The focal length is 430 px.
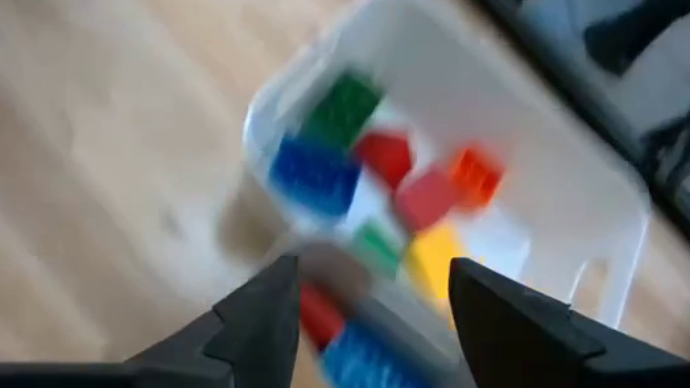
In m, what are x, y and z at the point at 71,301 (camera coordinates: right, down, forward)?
(-0.131, 0.052, 0.202)

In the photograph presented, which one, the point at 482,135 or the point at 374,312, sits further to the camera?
the point at 482,135

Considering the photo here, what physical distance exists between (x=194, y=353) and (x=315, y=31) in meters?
0.28

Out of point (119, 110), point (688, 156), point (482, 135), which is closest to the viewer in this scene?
point (119, 110)

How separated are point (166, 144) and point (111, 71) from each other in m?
0.05

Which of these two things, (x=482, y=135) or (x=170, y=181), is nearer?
(x=170, y=181)

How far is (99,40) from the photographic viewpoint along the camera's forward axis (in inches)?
9.71

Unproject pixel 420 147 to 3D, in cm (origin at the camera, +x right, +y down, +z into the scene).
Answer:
(5.0, -3.1, 29.1)

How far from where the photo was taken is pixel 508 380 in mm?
77

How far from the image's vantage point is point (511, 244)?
11.47 inches

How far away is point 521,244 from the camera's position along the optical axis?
11.53 inches

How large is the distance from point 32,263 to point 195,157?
3.73 inches

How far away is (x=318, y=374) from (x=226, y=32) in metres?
0.21

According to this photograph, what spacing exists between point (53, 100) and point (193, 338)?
223 mm

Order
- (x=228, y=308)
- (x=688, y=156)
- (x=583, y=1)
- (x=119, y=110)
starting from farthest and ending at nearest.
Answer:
(x=583, y=1)
(x=688, y=156)
(x=119, y=110)
(x=228, y=308)

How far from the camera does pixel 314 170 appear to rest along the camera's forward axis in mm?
235

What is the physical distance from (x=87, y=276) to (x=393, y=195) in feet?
0.56

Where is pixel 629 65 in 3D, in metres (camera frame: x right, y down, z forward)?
(1.215, -0.549, 1.841)

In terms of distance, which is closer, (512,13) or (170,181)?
(170,181)

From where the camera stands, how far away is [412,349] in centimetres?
20.8

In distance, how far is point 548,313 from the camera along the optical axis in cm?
7.3

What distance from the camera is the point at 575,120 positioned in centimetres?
36.4

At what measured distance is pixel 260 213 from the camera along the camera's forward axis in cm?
23.0
